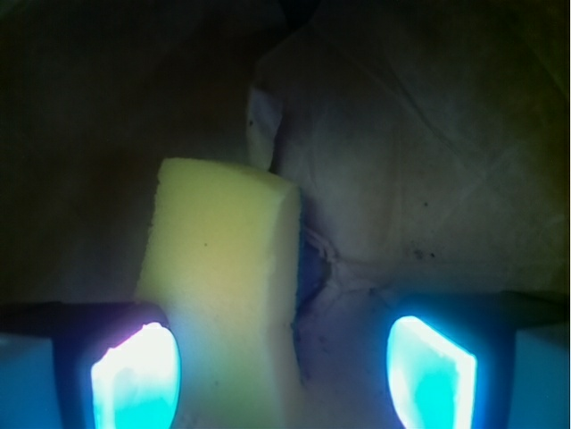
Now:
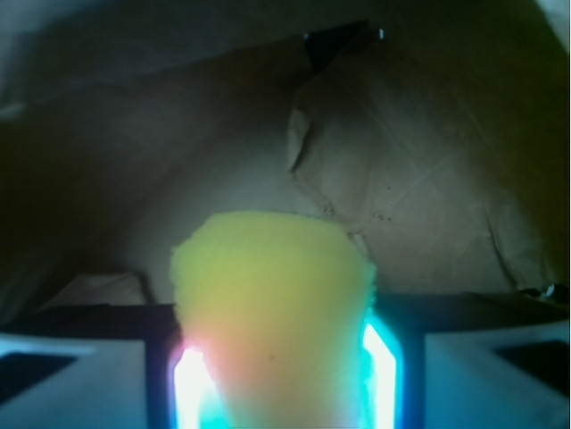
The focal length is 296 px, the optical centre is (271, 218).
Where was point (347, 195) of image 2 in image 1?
[361, 224]
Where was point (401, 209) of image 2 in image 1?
[450, 238]
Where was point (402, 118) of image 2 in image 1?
[438, 90]
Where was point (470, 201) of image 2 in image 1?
[548, 213]
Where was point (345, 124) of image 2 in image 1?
[347, 108]
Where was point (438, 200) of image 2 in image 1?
[503, 217]
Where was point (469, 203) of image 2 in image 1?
[547, 216]
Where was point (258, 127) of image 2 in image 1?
[203, 127]
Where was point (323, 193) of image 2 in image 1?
[322, 225]
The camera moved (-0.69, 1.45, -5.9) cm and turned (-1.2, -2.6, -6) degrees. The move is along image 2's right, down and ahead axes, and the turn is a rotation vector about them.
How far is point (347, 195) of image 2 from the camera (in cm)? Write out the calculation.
Match in image 1: (361, 224)
Lens distortion: small
Without the rotation = (361, 224) rotated by (1.2, 2.6, 6) degrees = (375, 228)
Disparity in y = 228 - 195 = 33 px
Pixels from centre = 228 - 218 = 10 px
Depth = (focal length * move down - pixels from centre * move ahead) / disparity = (296 * 1.45 - 10 * (-5.9)) / 33 = (429.2 - (-59)) / 33 = 488.2 / 33 = 14.8 cm
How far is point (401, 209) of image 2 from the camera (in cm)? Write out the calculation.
Match in image 1: (450, 238)
Lens distortion: small
Without the rotation = (450, 238) rotated by (1.2, 2.6, 6) degrees = (466, 252)
Disparity in x = 466 - 401 = 65 px
Pixels from centre = 466 - 271 = 195 px
Depth = (focal length * move right - pixels from centre * move ahead) / disparity = (296 * (-0.69) - 195 * (-5.9)) / 65 = (-204.24 - (-1150.5)) / 65 = 946.26 / 65 = 14.6 cm
